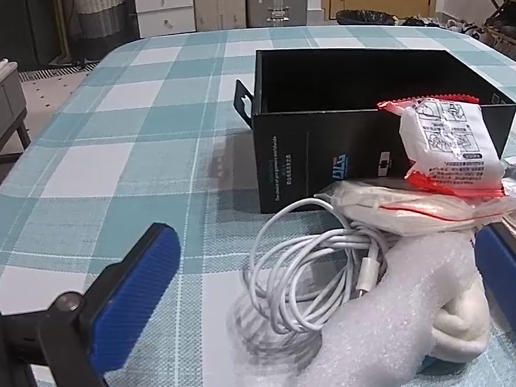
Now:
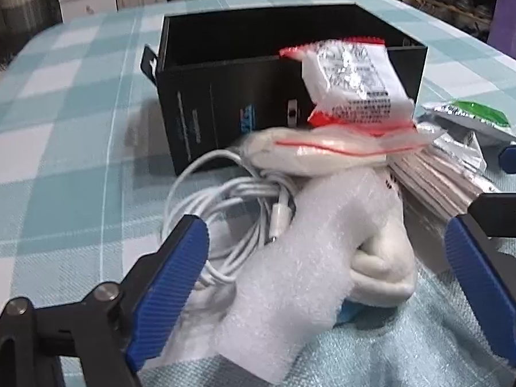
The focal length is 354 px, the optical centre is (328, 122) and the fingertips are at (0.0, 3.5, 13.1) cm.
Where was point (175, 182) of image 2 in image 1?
[264, 223]
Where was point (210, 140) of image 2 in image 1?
[301, 184]
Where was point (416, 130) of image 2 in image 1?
[505, 193]
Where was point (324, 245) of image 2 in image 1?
[415, 306]
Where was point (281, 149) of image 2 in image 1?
[382, 211]
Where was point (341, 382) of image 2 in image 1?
out of view
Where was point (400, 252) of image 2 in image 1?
[479, 313]
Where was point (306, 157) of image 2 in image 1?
[404, 219]
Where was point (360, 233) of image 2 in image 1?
[446, 294]
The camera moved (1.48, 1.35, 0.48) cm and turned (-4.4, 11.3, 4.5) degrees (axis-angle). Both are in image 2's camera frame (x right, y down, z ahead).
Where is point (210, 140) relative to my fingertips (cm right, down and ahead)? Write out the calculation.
Same point in image 1: (301, 184)
Lens distortion: too large to triangulate
Depth by eye: about 20.7 cm
Right of the camera: about -7.2 cm
Down from the camera: about 1.1 cm
From the fingertips = (right, down, depth) - fingertips = (-7.2, 1.1, 20.7) - (0.0, 3.5, 13.1) = (-7.2, -2.4, 7.6) cm
Between the fingers? no
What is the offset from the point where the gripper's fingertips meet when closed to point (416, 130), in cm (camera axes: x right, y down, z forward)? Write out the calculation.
Same point in image 1: (505, 193)
Lens distortion: too large to triangulate
Depth by eye: about 18.3 cm
Right of the camera = (x - centre x) * depth / focal length = (416 - 328) * 18.3 / 354 = 4.5 cm
Down from the camera = (y - centre y) * depth / focal length = (130 - 122) * 18.3 / 354 = 0.4 cm
From the fingertips = (right, down, depth) - fingertips = (4.5, 0.4, 18.3) - (0.0, 3.5, 13.1) = (4.5, -3.1, 5.2) cm
Between the fingers? no
